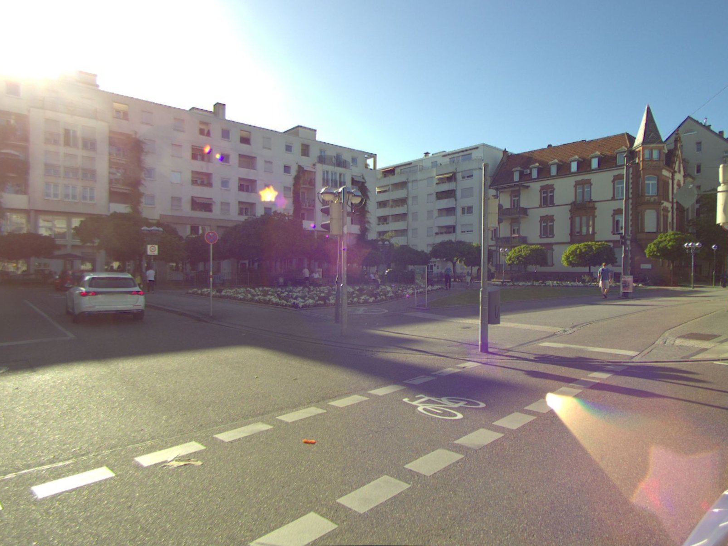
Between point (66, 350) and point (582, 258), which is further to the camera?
point (582, 258)

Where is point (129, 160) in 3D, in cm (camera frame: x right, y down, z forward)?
(-2408, -1116, 4702)

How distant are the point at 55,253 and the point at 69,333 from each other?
41.2 metres

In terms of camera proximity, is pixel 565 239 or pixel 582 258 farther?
pixel 565 239

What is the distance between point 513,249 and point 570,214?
938 centimetres

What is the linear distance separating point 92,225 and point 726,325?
37381 millimetres

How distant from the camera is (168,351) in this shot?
28.3ft

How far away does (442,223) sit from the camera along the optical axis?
74.6 metres

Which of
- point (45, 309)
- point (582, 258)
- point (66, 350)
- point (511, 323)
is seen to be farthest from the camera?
point (582, 258)

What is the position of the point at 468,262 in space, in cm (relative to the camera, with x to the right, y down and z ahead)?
(1442, -139, 6161)

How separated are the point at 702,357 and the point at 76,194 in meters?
49.8

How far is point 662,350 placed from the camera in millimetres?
8351

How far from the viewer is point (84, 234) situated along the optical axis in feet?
111

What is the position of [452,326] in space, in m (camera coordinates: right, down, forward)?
(2.38, 1.37, 12.09)

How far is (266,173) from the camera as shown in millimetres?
57227

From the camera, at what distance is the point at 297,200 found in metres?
59.6

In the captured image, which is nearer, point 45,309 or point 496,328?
point 496,328

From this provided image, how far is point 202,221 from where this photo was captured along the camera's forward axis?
52.3 m

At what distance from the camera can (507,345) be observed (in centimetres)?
897

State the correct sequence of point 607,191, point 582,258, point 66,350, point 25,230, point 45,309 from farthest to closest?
1. point 607,191
2. point 582,258
3. point 25,230
4. point 45,309
5. point 66,350

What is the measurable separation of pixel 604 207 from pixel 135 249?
169 feet

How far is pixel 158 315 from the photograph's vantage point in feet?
51.7

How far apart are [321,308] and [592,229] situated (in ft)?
163
